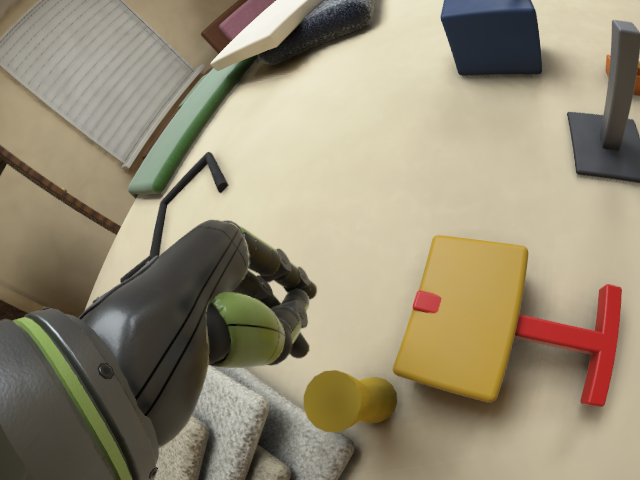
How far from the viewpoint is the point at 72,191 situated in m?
2.095

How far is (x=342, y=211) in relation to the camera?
0.415 m

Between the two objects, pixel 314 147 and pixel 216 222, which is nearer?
pixel 216 222

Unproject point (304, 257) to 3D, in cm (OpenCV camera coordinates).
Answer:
(-2.1, 2.4, 41.2)

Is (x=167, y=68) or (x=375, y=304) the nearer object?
(x=375, y=304)

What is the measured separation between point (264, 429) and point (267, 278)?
0.740ft

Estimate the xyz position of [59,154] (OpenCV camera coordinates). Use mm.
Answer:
(-2405, -789, 1925)

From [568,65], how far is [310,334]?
584 mm

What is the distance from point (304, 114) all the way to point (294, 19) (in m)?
0.363

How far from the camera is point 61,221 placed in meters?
2.039

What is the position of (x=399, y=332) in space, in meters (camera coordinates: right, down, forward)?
(0.084, 0.097, 0.296)

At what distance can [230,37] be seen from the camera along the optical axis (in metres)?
2.481

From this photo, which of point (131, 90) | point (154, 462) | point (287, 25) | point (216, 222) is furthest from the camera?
point (131, 90)

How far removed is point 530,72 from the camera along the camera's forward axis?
336mm

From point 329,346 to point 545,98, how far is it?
45.9 centimetres

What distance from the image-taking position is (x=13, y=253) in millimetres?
1655

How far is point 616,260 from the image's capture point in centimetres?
19.4

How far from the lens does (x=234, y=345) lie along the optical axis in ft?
0.306

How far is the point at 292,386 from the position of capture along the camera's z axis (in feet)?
1.074

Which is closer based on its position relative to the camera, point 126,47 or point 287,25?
point 287,25

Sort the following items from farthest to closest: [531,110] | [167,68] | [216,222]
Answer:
[167,68] > [531,110] > [216,222]

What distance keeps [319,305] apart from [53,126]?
3.063 metres

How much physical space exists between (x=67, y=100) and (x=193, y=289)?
3.140 metres
